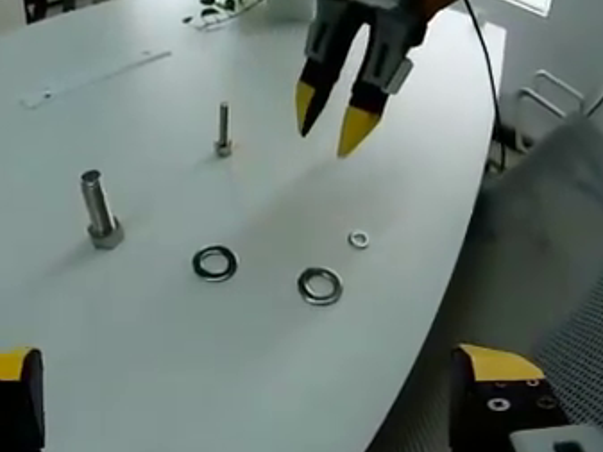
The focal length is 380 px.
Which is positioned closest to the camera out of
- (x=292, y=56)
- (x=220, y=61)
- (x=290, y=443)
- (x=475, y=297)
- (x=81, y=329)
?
(x=290, y=443)

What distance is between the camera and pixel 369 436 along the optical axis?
0.21m

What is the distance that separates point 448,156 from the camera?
0.47m

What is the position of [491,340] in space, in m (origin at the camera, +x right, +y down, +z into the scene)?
(0.155, 0.093, 0.268)

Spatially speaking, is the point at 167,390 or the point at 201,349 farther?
the point at 201,349

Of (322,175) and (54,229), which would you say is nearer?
(54,229)

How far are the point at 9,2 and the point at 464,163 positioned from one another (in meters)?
2.56

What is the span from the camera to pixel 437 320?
0.30 m

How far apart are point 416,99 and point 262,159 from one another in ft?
1.13

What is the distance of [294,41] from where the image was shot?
745 millimetres

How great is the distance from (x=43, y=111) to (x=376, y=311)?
1.625 feet

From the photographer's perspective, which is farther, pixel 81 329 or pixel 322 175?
pixel 322 175

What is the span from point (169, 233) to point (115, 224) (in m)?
0.05

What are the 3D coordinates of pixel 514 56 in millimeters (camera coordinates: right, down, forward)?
(1382, -994, 1928)

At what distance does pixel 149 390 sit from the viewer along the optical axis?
0.21m

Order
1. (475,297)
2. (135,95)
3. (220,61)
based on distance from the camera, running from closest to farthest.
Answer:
1. (475,297)
2. (135,95)
3. (220,61)

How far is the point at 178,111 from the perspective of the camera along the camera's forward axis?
459mm

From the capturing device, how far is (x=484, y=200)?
420mm

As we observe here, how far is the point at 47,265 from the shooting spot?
10.06 inches

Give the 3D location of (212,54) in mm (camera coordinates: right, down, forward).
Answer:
(-158, -317, 632)

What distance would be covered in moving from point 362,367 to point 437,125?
414 millimetres

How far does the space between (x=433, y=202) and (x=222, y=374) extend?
281 millimetres

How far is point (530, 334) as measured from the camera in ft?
0.79
